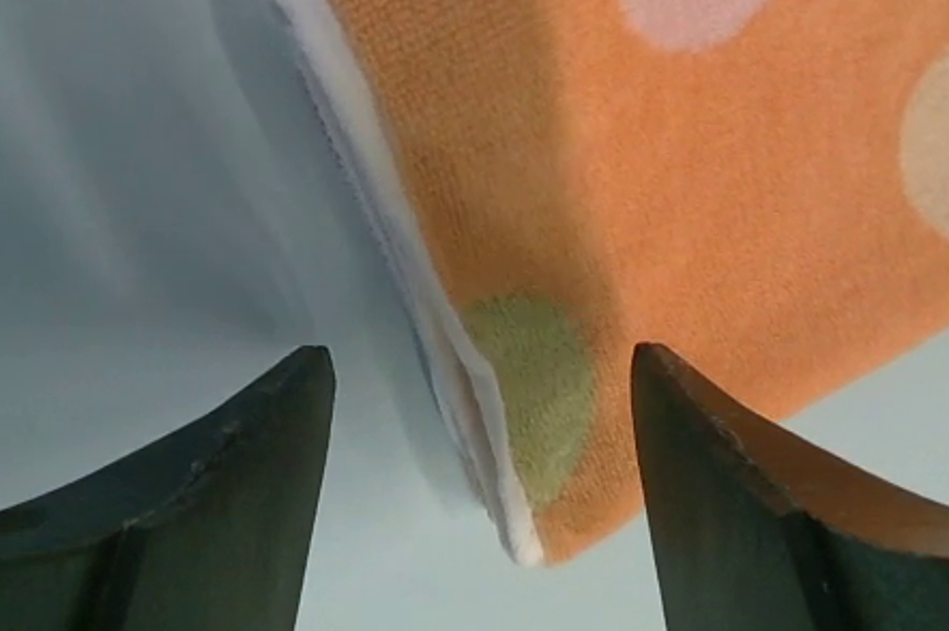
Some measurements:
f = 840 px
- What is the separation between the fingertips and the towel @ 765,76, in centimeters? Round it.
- 7cm.
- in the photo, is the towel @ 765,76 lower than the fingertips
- No.
